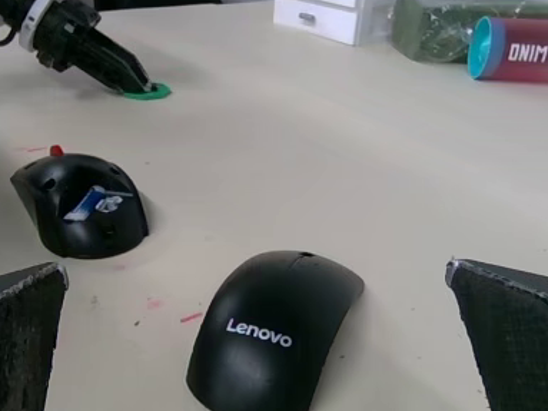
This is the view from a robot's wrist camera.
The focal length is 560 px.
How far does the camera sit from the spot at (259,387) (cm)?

Maybe 20.5cm.

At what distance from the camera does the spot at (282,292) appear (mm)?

Maybe 230mm.

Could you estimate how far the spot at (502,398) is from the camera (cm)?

Maybe 8.9cm.

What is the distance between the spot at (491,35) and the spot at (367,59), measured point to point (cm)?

About 14.0cm, straight-line.

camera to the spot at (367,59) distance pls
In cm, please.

70.9cm.

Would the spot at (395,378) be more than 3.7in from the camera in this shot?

Yes.

